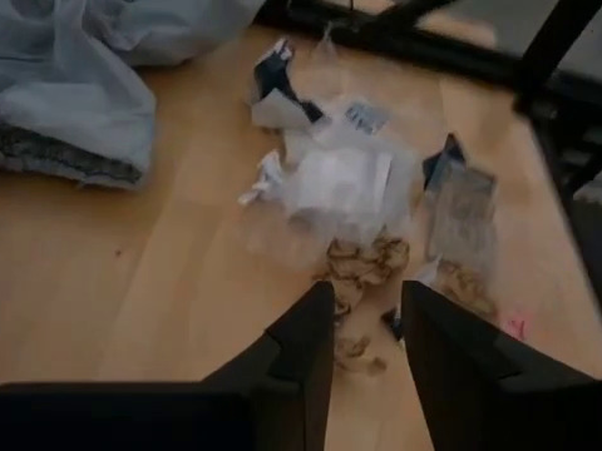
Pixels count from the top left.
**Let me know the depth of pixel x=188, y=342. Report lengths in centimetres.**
26.3 cm

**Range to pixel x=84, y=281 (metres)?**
0.275 m

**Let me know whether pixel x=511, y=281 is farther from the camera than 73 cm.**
No

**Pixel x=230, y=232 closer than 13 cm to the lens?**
No

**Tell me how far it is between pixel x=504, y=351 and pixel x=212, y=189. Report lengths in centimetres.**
29.8 cm

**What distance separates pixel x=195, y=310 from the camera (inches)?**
10.9 in

